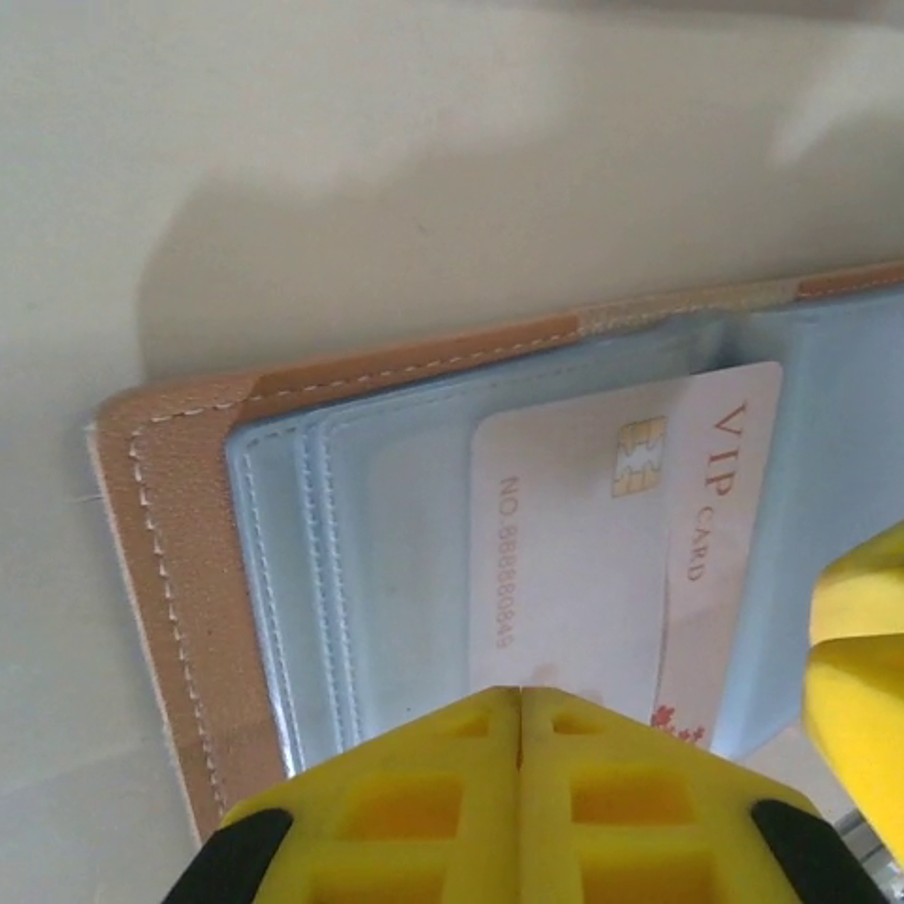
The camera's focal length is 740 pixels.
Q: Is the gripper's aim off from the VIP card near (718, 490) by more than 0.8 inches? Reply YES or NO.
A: YES.
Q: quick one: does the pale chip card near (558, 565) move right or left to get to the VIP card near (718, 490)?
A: Right.
